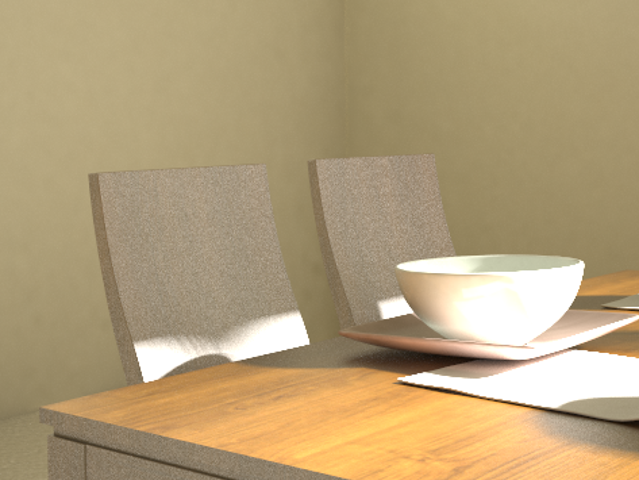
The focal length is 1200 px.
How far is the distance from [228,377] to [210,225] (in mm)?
368

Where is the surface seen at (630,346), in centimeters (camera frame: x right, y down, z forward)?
(39, 13, 155)

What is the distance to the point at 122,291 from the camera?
152 centimetres

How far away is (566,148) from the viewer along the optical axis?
5210 millimetres

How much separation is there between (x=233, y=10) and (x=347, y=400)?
4176mm

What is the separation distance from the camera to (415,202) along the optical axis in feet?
7.19

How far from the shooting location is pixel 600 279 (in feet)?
7.20

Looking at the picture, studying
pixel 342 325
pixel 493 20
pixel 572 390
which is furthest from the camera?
pixel 493 20

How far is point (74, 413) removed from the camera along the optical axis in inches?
47.4

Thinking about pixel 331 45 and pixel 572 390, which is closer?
pixel 572 390

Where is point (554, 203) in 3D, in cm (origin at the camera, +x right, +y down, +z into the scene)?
(102, -16, 527)

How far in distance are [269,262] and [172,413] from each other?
0.59 m

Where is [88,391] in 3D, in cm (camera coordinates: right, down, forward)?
(-91, 59, 471)

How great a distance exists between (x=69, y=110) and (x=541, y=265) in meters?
3.25

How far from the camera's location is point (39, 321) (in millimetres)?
4501

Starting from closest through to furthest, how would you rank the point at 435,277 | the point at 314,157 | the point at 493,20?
1. the point at 435,277
2. the point at 493,20
3. the point at 314,157

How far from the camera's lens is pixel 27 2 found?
436 centimetres

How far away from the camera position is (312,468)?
1.01 m

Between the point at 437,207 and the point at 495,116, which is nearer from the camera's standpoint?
the point at 437,207

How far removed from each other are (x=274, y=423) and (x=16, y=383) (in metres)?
3.46

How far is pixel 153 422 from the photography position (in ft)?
3.82

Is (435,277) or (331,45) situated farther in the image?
(331,45)

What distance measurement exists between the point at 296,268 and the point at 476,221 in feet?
2.85
